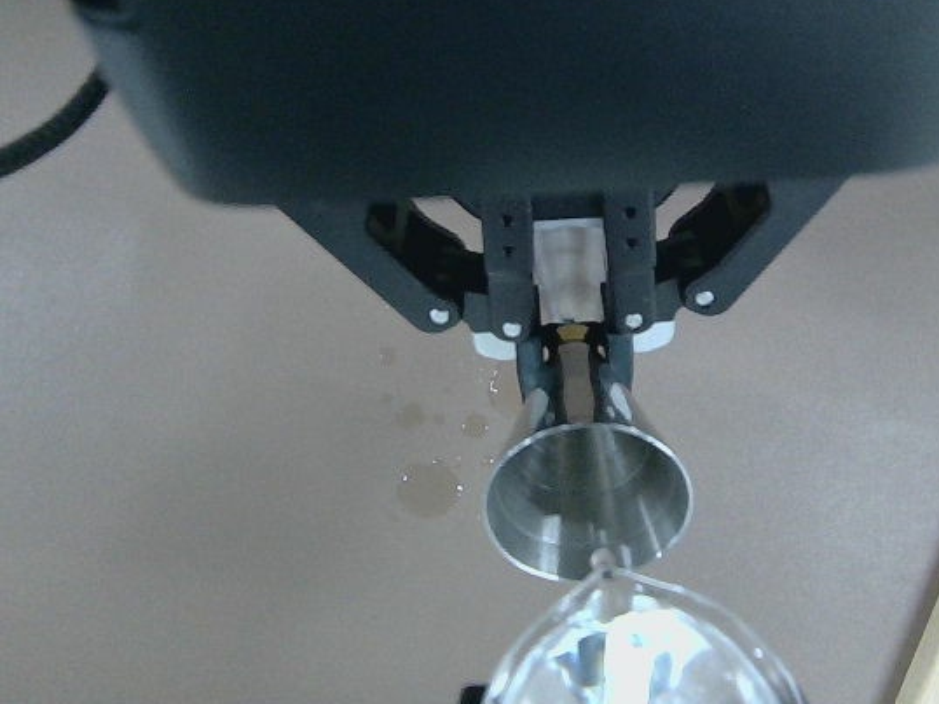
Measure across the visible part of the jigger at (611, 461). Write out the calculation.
Actual size ≈ 4.4 cm
Endpoints: (500, 461), (678, 461)
Apparent size = 678 − 500 = 178 px
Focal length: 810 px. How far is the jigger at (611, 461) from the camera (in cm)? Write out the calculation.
Depth = focal length × actual size ÷ apparent size = 810 × 4.4 ÷ 178 = 20.0 cm
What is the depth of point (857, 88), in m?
0.082
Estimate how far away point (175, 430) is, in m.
0.380
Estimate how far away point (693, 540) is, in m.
0.404
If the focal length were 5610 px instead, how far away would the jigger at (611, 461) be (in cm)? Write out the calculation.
Depth = focal length × actual size ÷ apparent size = 5610 × 4.4 ÷ 178 = 138.7 cm
